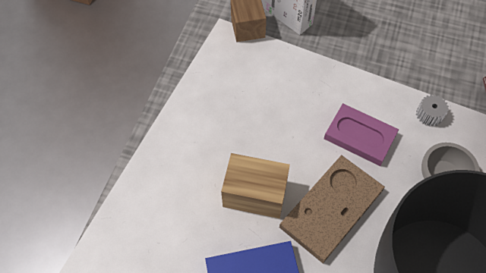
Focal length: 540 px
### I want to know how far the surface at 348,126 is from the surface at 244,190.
~0.143 meters

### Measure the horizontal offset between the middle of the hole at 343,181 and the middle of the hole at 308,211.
~0.048 meters

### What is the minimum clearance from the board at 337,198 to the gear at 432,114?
~0.093 meters

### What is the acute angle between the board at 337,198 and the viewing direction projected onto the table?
~42 deg

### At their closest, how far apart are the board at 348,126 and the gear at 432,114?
~0.031 meters

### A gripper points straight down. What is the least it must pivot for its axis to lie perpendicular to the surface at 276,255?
~0 deg

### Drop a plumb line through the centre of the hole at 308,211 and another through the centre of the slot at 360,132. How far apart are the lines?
~0.105 meters

